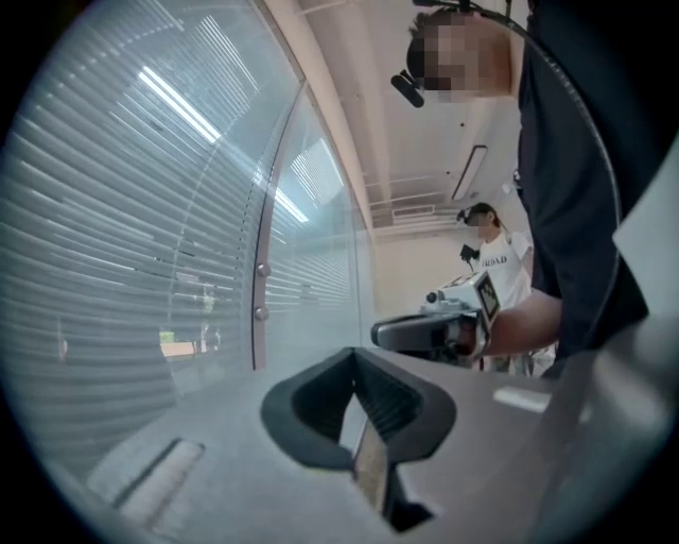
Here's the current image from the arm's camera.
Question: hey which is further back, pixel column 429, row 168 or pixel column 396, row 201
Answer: pixel column 396, row 201

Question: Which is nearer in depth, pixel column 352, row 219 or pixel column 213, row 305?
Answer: pixel column 213, row 305

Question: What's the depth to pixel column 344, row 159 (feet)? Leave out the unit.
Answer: 4.8

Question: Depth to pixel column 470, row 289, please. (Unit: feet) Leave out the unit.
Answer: 0.6

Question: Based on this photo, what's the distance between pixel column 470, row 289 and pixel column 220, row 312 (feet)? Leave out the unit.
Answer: 1.3

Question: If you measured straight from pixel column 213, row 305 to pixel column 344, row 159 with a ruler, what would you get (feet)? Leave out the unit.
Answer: 5.7

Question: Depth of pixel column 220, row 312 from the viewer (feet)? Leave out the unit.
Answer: 0.8

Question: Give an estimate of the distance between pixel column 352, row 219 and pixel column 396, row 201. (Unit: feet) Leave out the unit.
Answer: 9.4

